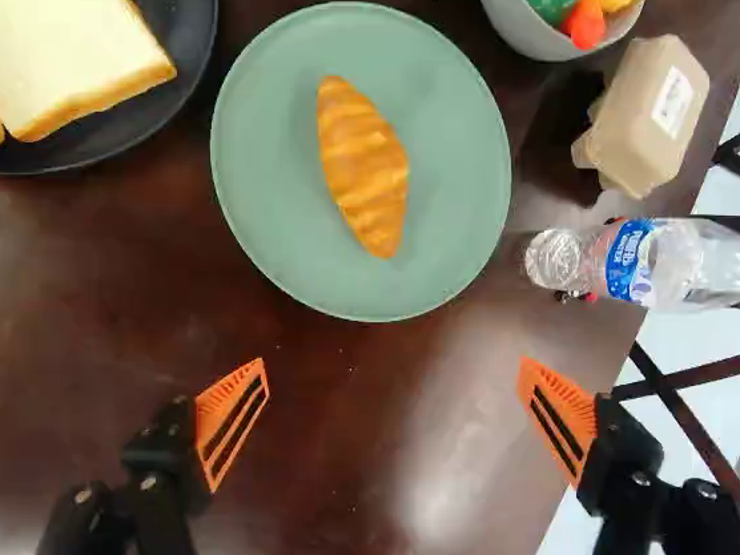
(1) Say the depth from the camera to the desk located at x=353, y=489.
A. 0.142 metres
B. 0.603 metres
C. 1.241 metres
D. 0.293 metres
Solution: D
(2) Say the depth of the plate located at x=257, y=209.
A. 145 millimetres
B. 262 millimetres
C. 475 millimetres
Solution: B
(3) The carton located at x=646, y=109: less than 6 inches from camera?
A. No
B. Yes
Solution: A
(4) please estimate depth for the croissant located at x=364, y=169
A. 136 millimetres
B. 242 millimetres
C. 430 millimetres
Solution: B
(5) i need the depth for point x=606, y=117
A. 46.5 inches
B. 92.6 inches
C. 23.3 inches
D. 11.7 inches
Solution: D
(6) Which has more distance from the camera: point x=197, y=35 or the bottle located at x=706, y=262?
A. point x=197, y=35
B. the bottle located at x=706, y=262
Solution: A
